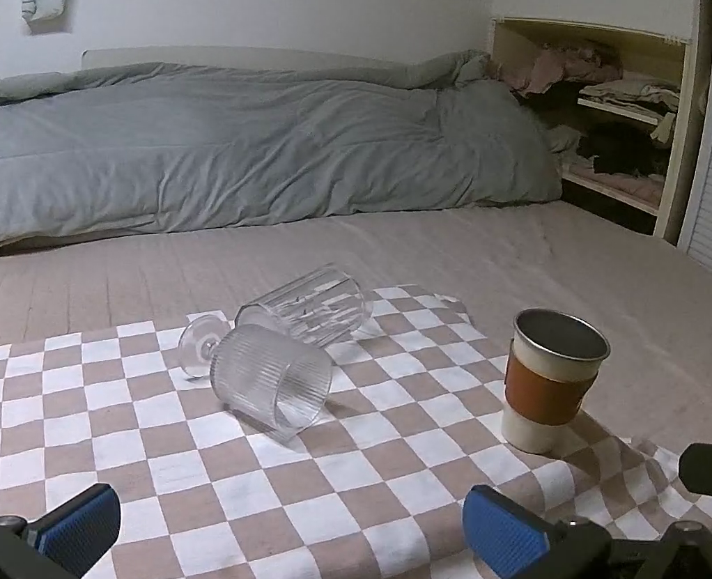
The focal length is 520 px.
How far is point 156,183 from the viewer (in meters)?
1.017

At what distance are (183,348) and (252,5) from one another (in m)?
1.246

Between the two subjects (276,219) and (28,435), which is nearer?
(28,435)

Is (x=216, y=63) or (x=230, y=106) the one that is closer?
(x=230, y=106)

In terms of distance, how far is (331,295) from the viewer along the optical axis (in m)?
0.492

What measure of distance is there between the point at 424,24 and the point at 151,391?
1.612m

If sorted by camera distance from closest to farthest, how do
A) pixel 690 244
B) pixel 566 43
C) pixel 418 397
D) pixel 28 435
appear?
1. pixel 28 435
2. pixel 418 397
3. pixel 690 244
4. pixel 566 43

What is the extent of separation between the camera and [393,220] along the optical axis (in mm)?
1232

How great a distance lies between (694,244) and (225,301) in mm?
1274

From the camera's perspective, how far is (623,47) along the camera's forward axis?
150.8 cm

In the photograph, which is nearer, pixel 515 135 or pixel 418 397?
pixel 418 397

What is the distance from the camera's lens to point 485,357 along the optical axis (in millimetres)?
545

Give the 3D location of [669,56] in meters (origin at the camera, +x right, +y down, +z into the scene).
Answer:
(1.019, -0.779, 1.329)

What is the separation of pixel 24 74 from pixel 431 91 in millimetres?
1223

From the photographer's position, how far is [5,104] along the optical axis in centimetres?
99.7

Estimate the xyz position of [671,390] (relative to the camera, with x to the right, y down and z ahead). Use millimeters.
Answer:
(469, 127, 653)

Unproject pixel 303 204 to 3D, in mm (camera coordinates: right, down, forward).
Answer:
(-117, -196, 1184)

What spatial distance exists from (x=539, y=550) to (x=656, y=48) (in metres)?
1.744

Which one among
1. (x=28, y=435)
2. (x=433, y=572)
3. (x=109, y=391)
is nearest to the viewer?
(x=433, y=572)

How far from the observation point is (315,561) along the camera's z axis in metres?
0.287

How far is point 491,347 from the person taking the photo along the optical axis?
56.9 cm

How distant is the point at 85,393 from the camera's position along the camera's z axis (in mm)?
407

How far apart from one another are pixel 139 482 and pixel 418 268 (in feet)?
2.372
